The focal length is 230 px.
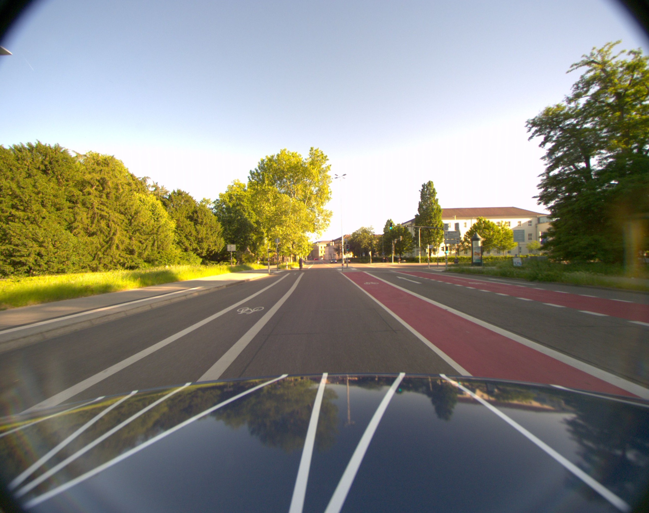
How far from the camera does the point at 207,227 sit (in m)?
45.7

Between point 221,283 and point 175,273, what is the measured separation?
5.12 m

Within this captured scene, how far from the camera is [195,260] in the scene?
42.9 m

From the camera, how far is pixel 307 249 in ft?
186

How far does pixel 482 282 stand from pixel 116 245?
129ft

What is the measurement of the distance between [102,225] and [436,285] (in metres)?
38.1

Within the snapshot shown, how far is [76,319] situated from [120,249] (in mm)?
32629

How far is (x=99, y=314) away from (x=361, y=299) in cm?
850

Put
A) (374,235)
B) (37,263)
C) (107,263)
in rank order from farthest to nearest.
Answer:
(374,235)
(107,263)
(37,263)

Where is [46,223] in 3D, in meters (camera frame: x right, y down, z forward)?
(-28.36, -3.56, 23.14)

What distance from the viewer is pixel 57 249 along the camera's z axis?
23.6 meters

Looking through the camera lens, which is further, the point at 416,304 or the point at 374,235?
the point at 374,235

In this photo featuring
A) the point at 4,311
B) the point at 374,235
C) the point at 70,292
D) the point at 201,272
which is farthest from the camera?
the point at 374,235

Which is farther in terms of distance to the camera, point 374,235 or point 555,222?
point 374,235

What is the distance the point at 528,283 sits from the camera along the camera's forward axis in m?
14.6

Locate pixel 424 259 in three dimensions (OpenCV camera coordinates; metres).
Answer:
(24.50, 0.05, 56.41)

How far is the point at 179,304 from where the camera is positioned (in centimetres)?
933

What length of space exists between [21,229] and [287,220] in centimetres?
3140

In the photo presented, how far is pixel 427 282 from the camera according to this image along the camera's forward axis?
13.9 m

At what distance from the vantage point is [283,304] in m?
8.37

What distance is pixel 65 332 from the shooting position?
5334 millimetres

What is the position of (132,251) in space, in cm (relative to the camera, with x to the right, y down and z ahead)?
(-2719, -108, 3211)

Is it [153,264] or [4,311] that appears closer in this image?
[4,311]
